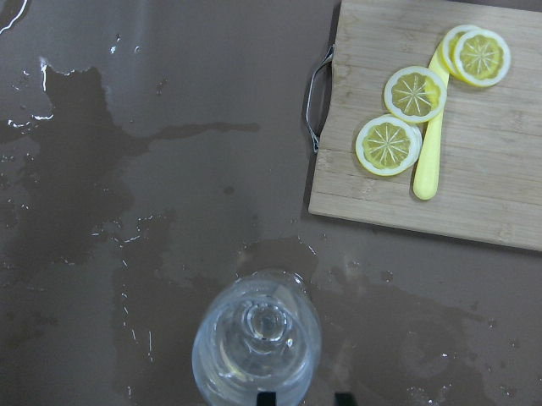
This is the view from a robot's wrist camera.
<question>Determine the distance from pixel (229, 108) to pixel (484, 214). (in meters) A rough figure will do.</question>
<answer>Close to 0.28 meters.</answer>
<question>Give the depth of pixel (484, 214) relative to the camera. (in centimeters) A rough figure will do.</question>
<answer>Depth: 37 centimeters.</answer>
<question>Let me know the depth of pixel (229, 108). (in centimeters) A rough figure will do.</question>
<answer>About 42 centimeters from the camera.</answer>
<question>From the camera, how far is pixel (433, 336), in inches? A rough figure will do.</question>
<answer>Close to 15 inches.</answer>
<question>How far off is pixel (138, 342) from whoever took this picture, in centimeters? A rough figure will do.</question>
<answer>I'd say 40 centimeters.</answer>
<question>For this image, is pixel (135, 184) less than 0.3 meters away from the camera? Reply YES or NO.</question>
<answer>NO</answer>
